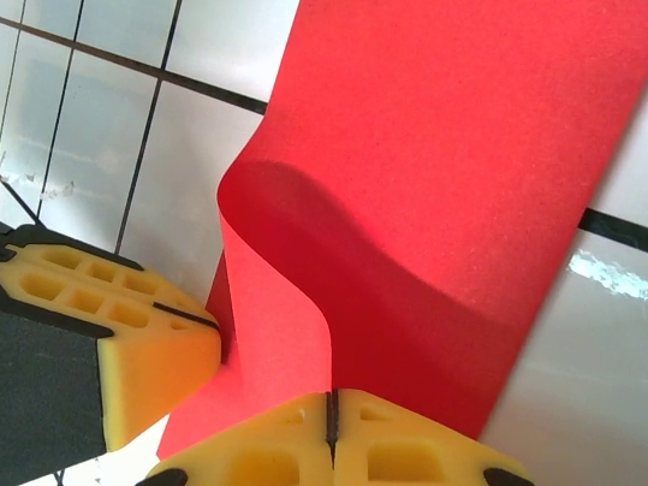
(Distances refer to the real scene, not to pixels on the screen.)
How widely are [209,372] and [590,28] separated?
0.13 meters

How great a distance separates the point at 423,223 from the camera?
0.11 meters

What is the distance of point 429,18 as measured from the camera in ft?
0.35

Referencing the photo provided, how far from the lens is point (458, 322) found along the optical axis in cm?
10.0

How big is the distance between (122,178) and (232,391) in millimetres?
111

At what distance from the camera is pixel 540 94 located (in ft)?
0.30

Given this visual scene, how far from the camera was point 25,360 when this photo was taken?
0.375 ft

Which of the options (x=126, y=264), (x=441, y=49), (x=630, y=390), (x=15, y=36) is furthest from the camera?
(x=15, y=36)

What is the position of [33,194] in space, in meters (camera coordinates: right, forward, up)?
(-0.172, 0.278, 0.029)

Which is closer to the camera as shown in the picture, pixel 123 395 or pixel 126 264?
pixel 123 395

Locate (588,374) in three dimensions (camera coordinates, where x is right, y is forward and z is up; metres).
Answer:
(0.048, 0.085, -0.024)

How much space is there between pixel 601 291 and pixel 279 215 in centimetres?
8.3

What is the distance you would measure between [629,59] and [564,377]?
58 millimetres

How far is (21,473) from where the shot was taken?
4.89 inches

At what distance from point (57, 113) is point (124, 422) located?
0.20 meters

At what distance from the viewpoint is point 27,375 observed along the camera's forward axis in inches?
4.55

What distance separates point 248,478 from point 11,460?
0.294ft

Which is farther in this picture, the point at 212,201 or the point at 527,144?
the point at 212,201

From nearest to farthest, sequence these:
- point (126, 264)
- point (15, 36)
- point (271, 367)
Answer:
point (271, 367) < point (126, 264) < point (15, 36)

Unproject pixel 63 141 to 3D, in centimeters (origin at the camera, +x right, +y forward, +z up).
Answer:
(-13.9, 25.2, 5.4)

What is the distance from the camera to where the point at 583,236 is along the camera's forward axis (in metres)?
0.09

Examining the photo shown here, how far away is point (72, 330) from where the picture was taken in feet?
0.38

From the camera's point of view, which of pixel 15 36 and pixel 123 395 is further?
pixel 15 36
